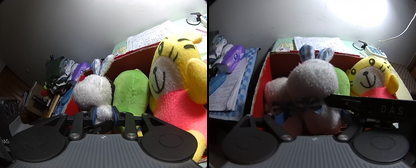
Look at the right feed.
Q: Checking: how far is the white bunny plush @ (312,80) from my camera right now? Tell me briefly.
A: Estimated at 11.0 centimeters.
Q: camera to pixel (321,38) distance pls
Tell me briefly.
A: It's roughly 53.1 centimeters from the lens.
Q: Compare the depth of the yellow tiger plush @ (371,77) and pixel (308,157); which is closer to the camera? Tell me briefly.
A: Looks like pixel (308,157).
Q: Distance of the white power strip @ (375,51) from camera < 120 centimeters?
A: yep
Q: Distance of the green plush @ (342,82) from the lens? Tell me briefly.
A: Its depth is about 18.3 centimeters.
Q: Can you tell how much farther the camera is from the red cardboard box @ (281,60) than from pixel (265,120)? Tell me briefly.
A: Estimated 13.0 centimeters.
